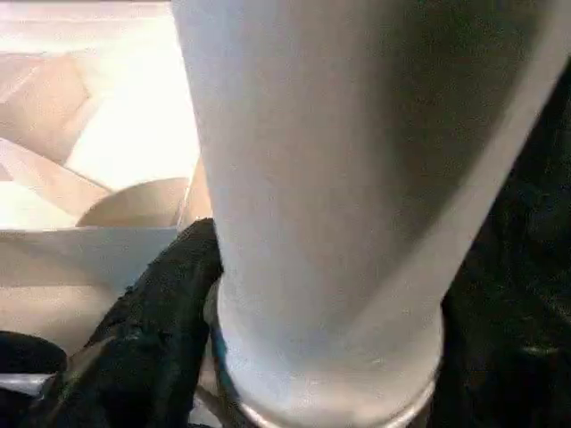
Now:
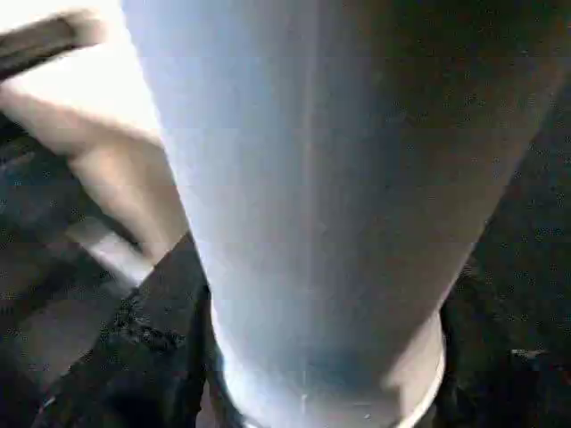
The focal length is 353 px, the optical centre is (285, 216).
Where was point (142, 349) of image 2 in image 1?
on the gripper
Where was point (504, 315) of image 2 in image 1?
on the gripper
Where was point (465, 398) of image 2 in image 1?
on the gripper
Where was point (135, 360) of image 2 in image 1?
on the gripper
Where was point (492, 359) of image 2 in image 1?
on the gripper
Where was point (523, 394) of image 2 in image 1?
on the gripper
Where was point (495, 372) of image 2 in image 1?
on the gripper
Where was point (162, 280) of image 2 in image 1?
on the gripper
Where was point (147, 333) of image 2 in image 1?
on the gripper
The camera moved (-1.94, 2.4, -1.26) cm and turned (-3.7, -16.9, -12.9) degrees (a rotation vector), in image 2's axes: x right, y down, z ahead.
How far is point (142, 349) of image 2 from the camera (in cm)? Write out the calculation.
In image 1: it moves with the camera, so can't triangulate
Depth by eye ≈ 6.9 cm
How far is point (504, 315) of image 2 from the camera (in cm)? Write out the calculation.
In image 1: it moves with the camera, so can't triangulate
Depth by eye ≈ 7.3 cm
